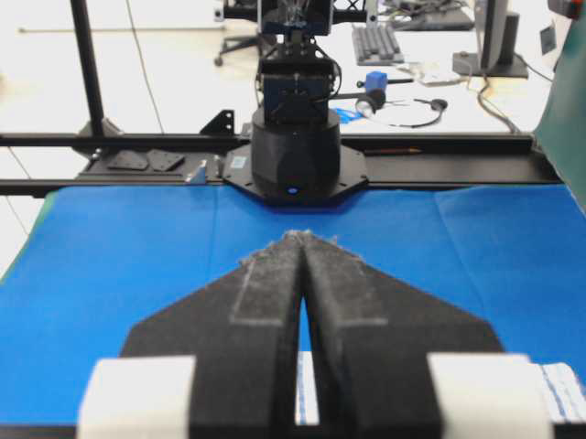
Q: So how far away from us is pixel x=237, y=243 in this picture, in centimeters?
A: Estimated at 67.8 centimeters.
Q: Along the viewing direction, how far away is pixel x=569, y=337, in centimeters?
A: Around 56.7 centimeters.
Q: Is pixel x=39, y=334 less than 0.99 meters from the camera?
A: Yep.
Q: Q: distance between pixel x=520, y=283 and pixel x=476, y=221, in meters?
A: 0.117 meters
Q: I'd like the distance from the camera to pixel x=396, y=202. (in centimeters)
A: Roughly 76.3 centimeters.
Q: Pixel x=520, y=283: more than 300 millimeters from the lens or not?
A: Yep.
